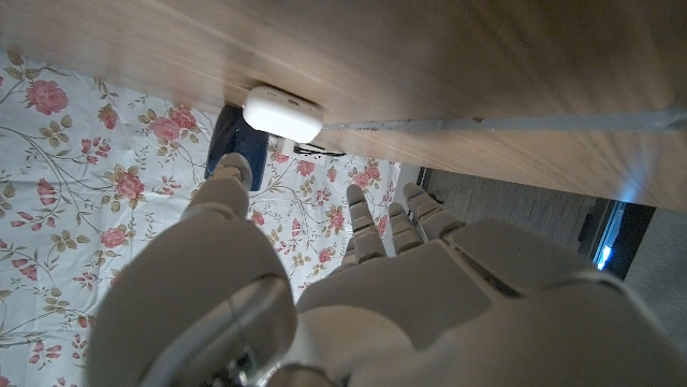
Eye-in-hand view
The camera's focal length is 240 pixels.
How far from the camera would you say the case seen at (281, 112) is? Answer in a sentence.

The estimated depth of the case seen at (281, 112) from the camera is 17.0 cm.

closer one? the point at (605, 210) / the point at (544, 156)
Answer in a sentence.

Looking at the point at (605, 210) and the point at (544, 156), what sits nearer the lens is the point at (544, 156).

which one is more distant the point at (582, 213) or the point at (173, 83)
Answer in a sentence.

Between the point at (173, 83) and the point at (582, 213), the one that lies farther from the camera is the point at (582, 213).

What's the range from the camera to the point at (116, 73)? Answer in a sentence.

From the lens, the point at (116, 73) is about 35.4 cm away.

